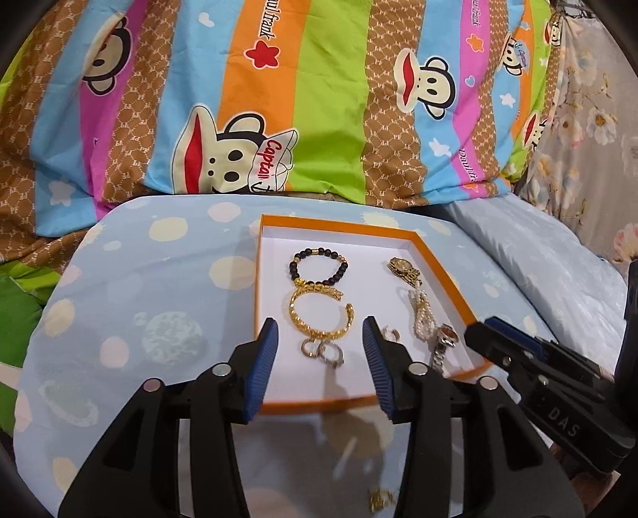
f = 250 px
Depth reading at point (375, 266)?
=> 29.0 cm.
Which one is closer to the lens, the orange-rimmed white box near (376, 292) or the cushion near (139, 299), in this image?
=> The cushion.
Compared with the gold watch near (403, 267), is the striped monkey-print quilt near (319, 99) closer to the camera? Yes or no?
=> No.
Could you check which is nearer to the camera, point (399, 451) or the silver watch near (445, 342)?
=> Point (399, 451).
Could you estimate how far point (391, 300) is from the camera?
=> 25.1 cm.
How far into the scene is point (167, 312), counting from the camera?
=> 18.0 cm.
